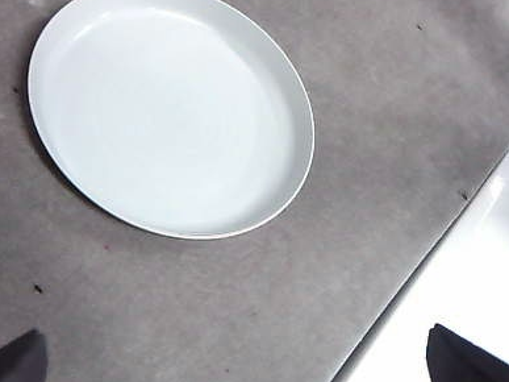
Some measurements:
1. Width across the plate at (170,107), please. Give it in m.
about 0.188 metres
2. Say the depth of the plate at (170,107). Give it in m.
about 0.392 metres
